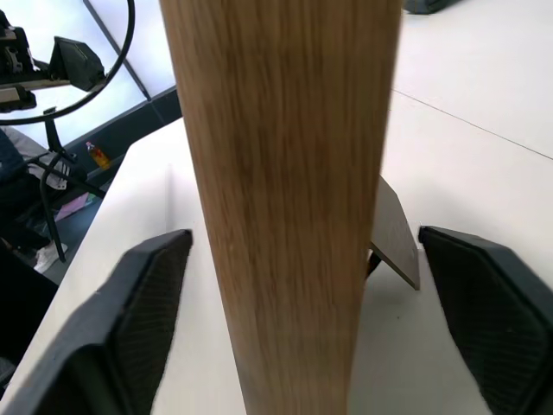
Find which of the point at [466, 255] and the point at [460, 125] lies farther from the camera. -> The point at [460, 125].
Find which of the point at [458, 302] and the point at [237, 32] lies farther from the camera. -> The point at [458, 302].
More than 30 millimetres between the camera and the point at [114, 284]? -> Yes.
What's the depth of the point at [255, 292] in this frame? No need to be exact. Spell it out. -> Seventy-four millimetres.
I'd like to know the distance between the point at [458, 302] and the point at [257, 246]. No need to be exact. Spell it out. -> Fifty-one millimetres.
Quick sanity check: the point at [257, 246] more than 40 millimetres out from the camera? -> Yes.
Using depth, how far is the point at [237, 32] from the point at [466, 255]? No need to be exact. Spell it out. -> Sixty-seven millimetres.
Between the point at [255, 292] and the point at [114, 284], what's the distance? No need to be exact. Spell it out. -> Twenty-eight millimetres.
